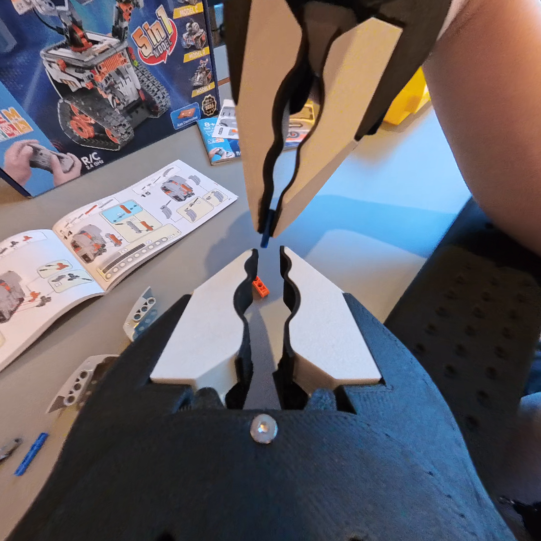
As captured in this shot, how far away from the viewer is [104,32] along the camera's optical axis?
0.820 feet

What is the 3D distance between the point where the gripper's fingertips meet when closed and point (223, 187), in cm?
19.7

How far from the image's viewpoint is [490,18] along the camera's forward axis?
141 mm

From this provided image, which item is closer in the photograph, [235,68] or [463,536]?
[463,536]

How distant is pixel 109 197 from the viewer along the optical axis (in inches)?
11.49

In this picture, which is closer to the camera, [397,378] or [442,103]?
[397,378]

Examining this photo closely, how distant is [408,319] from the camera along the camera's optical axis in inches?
7.64

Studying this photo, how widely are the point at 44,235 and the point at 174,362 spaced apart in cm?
29.7

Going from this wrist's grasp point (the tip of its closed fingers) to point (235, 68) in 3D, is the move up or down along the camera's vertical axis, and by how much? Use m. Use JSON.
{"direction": "up", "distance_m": 0.080}

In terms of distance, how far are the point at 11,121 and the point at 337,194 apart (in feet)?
1.230

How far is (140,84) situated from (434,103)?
34.6 cm

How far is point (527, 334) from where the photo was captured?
0.186 m

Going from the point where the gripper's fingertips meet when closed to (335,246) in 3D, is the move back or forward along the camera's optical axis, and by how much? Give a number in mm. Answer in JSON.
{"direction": "forward", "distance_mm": 106}

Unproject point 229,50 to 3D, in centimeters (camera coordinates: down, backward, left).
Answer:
(-10.1, -10.4, 1.9)

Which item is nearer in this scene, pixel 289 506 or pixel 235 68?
pixel 289 506

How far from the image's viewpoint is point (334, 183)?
0.314 m

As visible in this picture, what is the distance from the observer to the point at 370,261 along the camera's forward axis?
0.248m

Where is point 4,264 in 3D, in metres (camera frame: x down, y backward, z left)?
(-0.006, -0.225, 0.264)

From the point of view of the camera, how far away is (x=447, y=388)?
0.542 feet

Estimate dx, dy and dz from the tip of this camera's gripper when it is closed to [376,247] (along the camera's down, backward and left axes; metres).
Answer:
(-0.012, -0.106, -0.122)

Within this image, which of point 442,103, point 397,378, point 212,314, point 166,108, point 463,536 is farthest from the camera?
point 166,108

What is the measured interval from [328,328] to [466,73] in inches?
8.51

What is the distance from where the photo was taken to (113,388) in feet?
0.203

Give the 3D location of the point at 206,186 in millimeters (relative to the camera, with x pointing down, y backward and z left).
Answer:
(-115, -308, 87)

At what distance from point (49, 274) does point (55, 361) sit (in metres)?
0.085

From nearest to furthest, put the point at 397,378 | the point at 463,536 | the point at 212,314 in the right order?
1. the point at 463,536
2. the point at 397,378
3. the point at 212,314

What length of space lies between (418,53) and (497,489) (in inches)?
11.36
